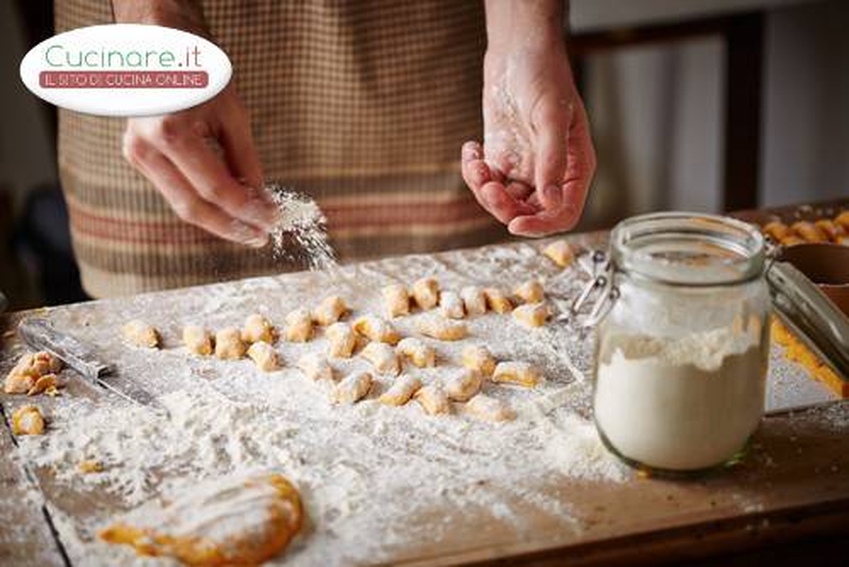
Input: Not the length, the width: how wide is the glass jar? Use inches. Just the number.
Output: 4.2
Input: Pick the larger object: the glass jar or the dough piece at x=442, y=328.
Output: glass jar
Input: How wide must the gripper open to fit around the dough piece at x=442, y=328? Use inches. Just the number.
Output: 0.6
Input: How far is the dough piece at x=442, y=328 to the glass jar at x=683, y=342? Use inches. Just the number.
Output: 10.0
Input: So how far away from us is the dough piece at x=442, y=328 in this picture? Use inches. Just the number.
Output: 47.2
